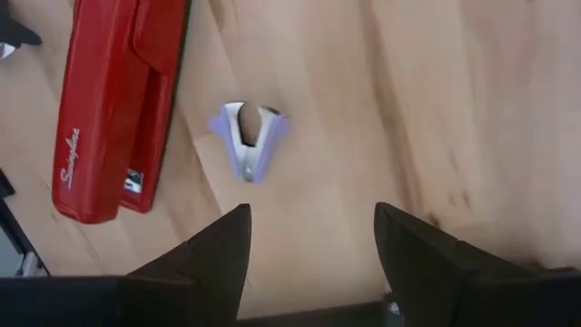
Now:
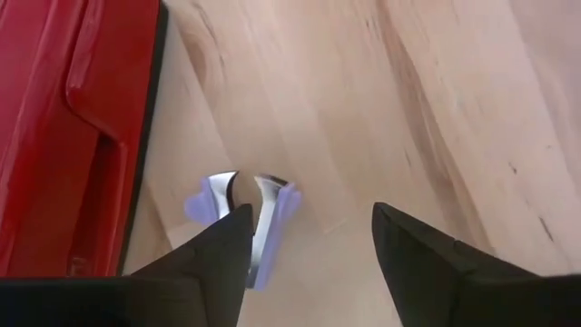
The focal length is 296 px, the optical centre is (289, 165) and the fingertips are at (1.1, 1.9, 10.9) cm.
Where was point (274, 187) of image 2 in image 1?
[270, 115]
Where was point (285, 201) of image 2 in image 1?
[277, 125]
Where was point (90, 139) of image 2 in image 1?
[145, 72]
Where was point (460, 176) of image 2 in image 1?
[401, 117]
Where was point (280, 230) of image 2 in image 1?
[272, 145]
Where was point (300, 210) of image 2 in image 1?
[287, 131]
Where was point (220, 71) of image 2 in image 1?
[234, 22]
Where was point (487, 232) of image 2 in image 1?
[414, 160]
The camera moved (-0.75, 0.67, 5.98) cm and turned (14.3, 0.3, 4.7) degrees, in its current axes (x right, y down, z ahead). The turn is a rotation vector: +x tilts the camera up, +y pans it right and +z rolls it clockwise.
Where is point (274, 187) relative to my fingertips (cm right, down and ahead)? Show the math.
In image 1: (270, 115)
Lens distortion: small
Corrected for the turn = (270, 115) rotated by (-14.3, -0.3, -4.7) degrees = (268, 191)
Shift in x = 268 - 274 = -6 px, too small to triangulate
Estimated depth ≈ 13.0 cm
Right of the camera = (x - centre x) × depth / focal length = (274 - 289) × 13.0 / 296 = -0.7 cm
Down from the camera = (y - centre y) × depth / focal length = (187 - 165) × 13.0 / 296 = 1.0 cm
Offset = (right, down, depth) - fingertips = (-0.7, 1.0, 13.0) - (1.1, 1.9, 10.9) = (-1.8, -0.9, 2.1) cm
Is that point where the fingertips would close? no
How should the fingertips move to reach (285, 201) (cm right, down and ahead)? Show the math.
In image 1: (277, 125)
Lens distortion: small, but the shift is too small to rely on once the turn is undone
Estimated depth ≈ 13.2 cm
Right of the camera = (x - centre x) × depth / focal length = (285 - 289) × 13.2 / 296 = -0.2 cm
Down from the camera = (y - centre y) × depth / focal length = (201 - 165) × 13.2 / 296 = 1.6 cm
Offset = (right, down, depth) - fingertips = (-0.2, 1.6, 13.2) - (1.1, 1.9, 10.9) = (-1.3, -0.3, 2.3) cm
Is that point where the fingertips would close? no
